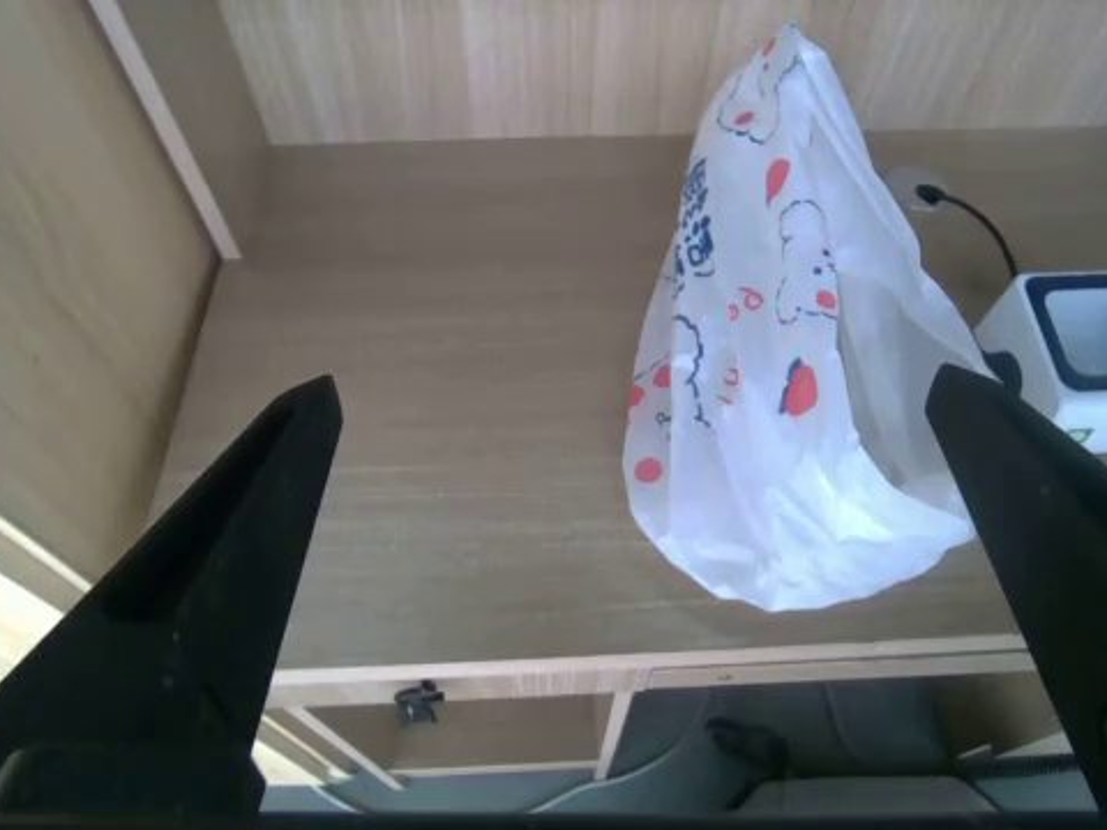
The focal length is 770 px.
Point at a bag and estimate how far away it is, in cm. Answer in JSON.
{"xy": [792, 344], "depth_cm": 39.0}
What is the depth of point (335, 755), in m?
0.97
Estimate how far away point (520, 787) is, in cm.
106.5
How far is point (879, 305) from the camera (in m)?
0.54
